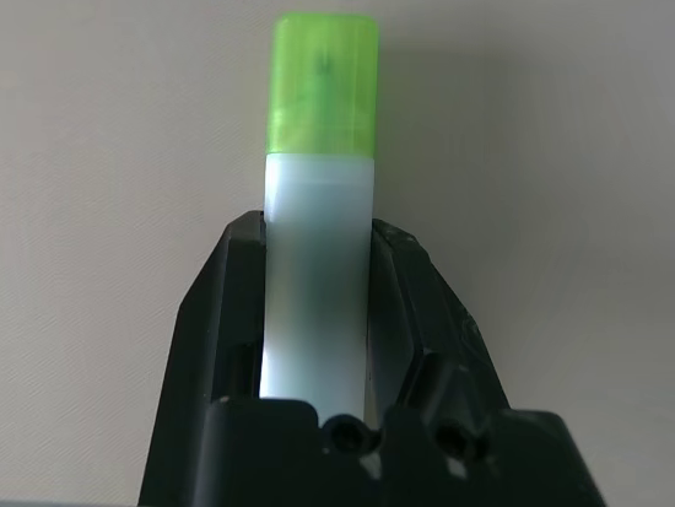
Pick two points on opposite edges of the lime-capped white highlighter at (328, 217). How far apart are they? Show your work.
True size ~ 2.3 cm
Opposite edges: (264, 215), (370, 219)
Size in the image = sqrt((370 - 264)**2 + (219 - 215)**2) = 106 px
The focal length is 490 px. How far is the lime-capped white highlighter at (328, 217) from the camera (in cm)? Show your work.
Distance from the camera = focal length * true size / size in the image = 490 * 2.3 / 106 = 10.6 cm
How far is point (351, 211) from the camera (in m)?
0.10
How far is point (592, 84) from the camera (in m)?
0.12
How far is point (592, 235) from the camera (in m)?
0.12
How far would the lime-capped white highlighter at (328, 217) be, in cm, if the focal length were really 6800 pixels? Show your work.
Distance from the camera = focal length * true size / size in the image = 6800 * 2.3 / 106 = 147.5 cm
